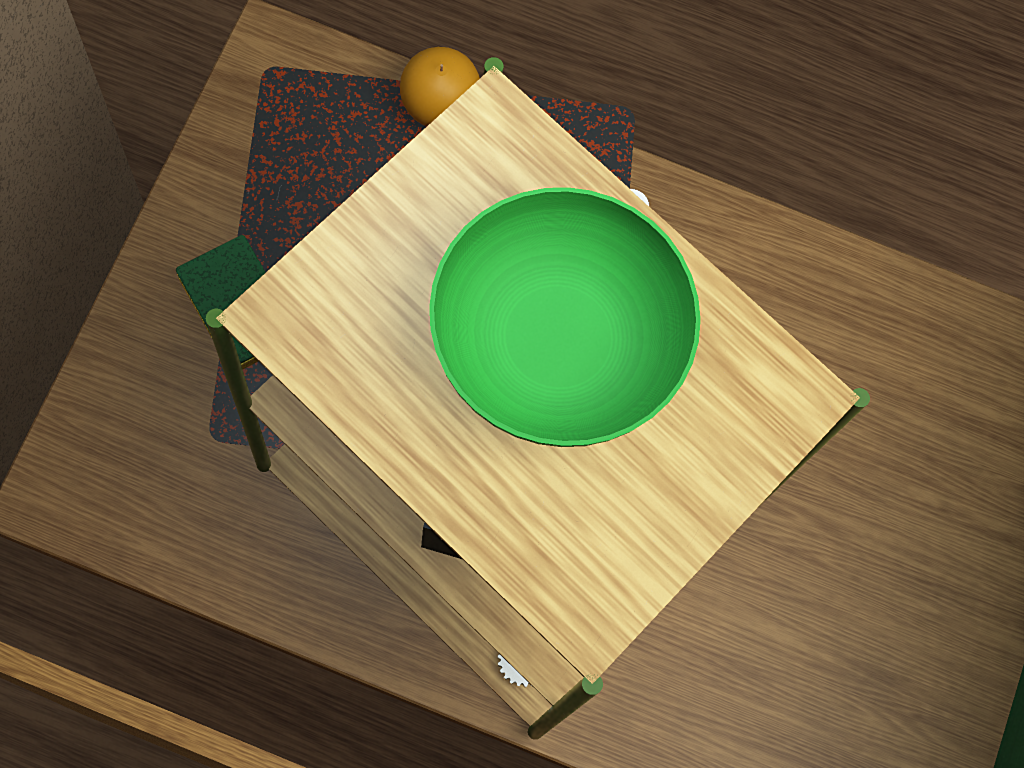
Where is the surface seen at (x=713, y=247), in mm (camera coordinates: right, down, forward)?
(196, -132, 1555)

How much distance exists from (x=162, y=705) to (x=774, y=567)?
1045mm

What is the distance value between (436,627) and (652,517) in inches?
17.13

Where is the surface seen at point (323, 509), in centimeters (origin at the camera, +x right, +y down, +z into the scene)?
(-17.1, 11.4, 145.0)

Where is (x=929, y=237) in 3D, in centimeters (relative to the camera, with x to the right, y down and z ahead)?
(64.1, -22.5, 245.9)

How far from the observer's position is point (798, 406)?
1072 mm

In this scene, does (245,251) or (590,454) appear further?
(245,251)

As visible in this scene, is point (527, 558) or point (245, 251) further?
point (245, 251)

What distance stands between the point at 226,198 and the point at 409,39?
1.028 metres

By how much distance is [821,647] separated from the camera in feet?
4.767

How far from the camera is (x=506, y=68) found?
2488 millimetres

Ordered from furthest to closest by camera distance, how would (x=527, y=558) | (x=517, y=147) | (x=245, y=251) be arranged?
1. (x=245, y=251)
2. (x=517, y=147)
3. (x=527, y=558)

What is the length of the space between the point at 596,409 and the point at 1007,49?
176.9cm

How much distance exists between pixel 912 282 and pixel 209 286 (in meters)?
0.674

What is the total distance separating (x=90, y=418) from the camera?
57.62 inches

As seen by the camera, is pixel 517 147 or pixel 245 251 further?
pixel 245 251

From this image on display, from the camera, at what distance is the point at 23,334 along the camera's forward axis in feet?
6.846

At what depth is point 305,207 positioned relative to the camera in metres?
1.536

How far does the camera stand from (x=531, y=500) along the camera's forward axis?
1041 mm

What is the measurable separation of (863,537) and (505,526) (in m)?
0.560

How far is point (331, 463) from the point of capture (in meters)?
1.250

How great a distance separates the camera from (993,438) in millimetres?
1521

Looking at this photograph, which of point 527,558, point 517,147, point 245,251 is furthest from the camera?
point 245,251
